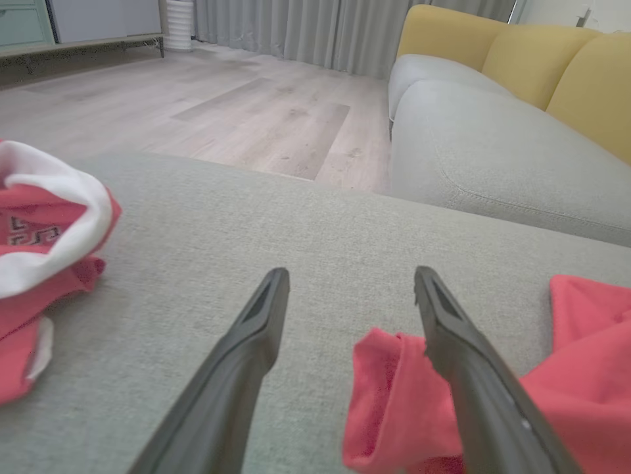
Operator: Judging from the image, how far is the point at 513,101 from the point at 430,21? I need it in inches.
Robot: 62.6 inches
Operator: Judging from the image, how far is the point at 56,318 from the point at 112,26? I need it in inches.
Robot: 98.7 inches
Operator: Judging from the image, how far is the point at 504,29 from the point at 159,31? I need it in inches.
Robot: 96.4 inches
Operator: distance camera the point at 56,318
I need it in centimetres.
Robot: 16.9 centimetres
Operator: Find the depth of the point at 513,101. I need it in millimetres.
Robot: 1094 millimetres
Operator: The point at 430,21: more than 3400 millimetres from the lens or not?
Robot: no
